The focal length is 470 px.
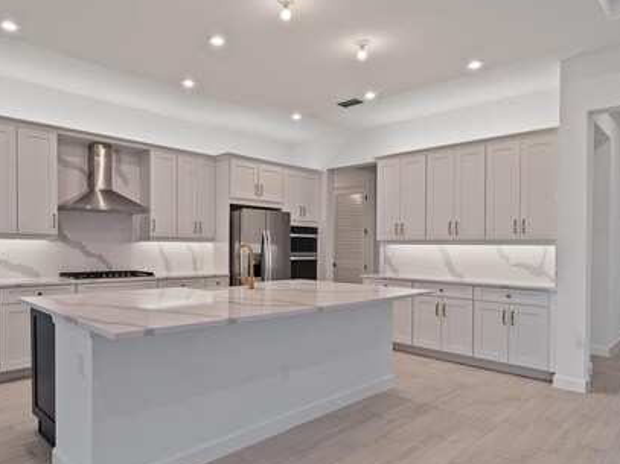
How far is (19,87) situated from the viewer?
4.63 m

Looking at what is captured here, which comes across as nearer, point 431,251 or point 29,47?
point 29,47

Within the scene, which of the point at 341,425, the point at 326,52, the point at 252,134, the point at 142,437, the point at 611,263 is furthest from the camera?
the point at 252,134

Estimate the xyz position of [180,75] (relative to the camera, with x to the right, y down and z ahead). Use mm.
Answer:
(-1273, -1536, 4391)

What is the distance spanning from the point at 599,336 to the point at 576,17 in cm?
402

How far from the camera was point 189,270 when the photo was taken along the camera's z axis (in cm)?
620

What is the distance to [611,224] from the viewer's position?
588 cm

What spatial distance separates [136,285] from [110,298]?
2264mm

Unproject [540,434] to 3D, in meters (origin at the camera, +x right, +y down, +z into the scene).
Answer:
(1.56, 1.39, 3.44)

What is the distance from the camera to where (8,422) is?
3199 millimetres

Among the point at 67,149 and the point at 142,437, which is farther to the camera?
the point at 67,149

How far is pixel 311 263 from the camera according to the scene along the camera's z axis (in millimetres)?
7235

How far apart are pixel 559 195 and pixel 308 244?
141 inches

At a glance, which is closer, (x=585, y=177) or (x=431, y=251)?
(x=585, y=177)

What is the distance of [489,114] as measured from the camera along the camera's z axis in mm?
5738

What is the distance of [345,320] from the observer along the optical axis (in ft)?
12.5

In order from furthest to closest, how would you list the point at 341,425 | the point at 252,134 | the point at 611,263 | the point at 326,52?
the point at 252,134 > the point at 611,263 > the point at 326,52 > the point at 341,425

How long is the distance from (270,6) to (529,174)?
3.29 meters

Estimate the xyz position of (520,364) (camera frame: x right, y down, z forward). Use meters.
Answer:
(2.05, 1.30, 4.89)

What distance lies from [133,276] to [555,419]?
4179 millimetres

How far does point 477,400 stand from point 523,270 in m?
1.94

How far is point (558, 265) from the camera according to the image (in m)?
4.57

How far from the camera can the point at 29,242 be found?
4.69 m
